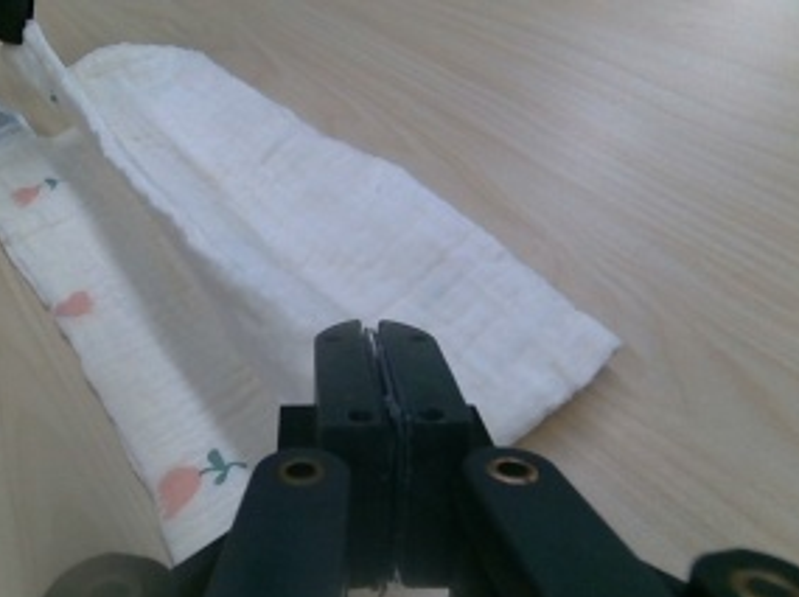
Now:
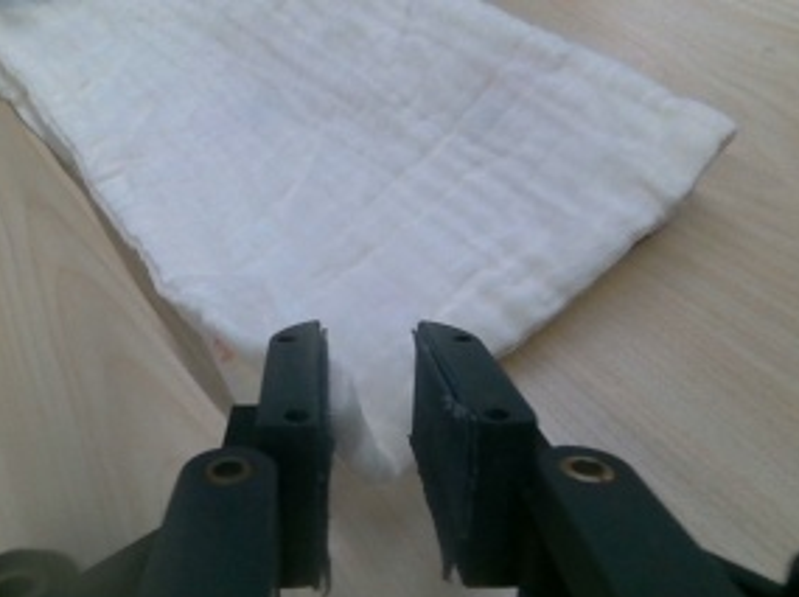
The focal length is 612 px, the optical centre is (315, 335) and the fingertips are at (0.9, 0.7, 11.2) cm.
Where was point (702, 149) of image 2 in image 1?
[600, 352]
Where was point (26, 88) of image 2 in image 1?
[16, 228]
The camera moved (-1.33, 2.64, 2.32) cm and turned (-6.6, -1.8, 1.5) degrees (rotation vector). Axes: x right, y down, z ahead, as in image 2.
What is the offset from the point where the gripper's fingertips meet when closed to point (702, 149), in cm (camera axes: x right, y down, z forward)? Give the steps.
In image 1: (600, 352)
Lens distortion: small
With the camera's turn undone = (600, 352) rotated by (6.6, 1.8, -1.5) degrees = (624, 273)
Shift in y = 273 − 149 = 124 px
Pixels from centre = 273 − 335 = -62 px
Depth = (focal length × move down − pixels from centre × move ahead) ÷ shift = (612 × 2.64 − (-62) × 2.32) ÷ 124 = (1615.68 − (-143.84)) ÷ 124 = 1759.52 ÷ 124 = 14.2 cm
Right of the camera = (x − centre x) × depth ÷ focal length = (702 − 315) × 14.2 ÷ 612 = 9.0 cm
Down from the camera = (y − centre y) × depth ÷ focal length = (149 − 335) × 14.2 ÷ 612 = -4.3 cm
From the fingertips = (right, down, depth) − fingertips = (9.0, -4.3, 14.2) − (0.9, 0.7, 11.2) = (8.1, -5.0, 3.0) cm
Between the fingers? no
